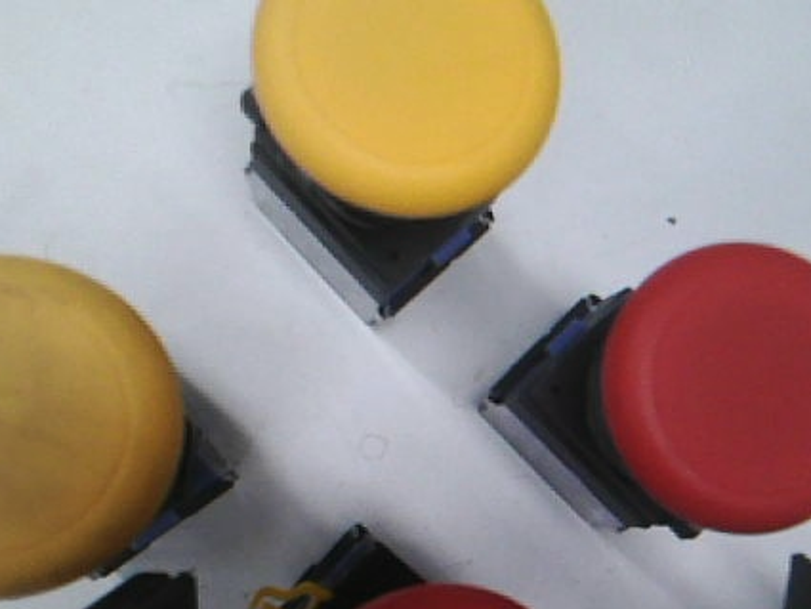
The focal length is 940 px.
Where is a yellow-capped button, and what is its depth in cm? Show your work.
Pixel: (33, 399)
Endpoints: (31, 260), (31, 590)
Apparent size = 590 - 260 = 330 px
Physical size: about 3.7 cm
Depth = focal length * physical size / apparent size = 940 * 3.7 / 330 = 10.5 cm
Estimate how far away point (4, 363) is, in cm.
10.3
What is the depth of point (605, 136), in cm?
20.0
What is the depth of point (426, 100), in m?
0.12
